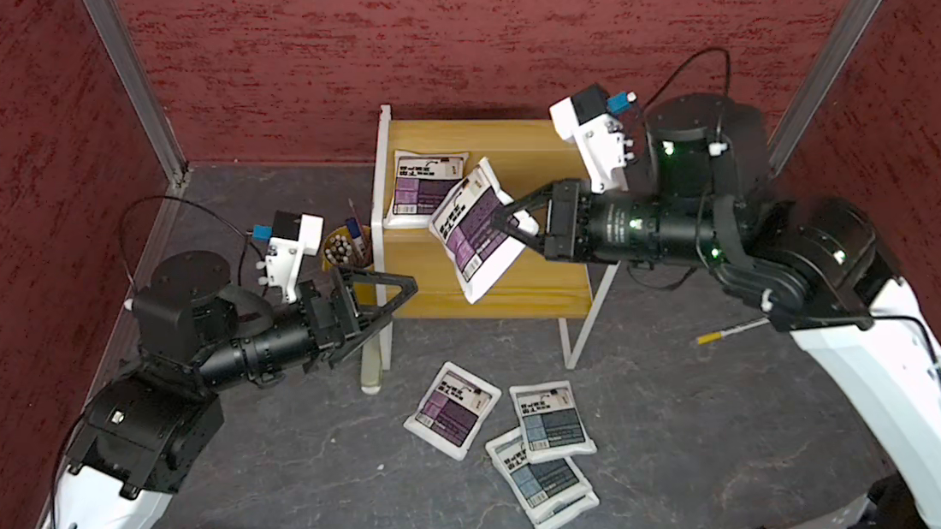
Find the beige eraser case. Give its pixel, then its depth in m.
(371, 354), 0.928 m
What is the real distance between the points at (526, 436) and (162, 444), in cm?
55.7
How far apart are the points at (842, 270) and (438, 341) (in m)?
0.68
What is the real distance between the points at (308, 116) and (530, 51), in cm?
43.3
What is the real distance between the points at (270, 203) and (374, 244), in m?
0.56
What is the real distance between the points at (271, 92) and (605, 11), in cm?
60.4
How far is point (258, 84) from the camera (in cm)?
111.9
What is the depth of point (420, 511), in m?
0.83
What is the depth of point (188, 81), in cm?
111.9
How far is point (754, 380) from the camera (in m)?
0.96
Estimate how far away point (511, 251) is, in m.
0.55
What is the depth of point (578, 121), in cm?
51.5
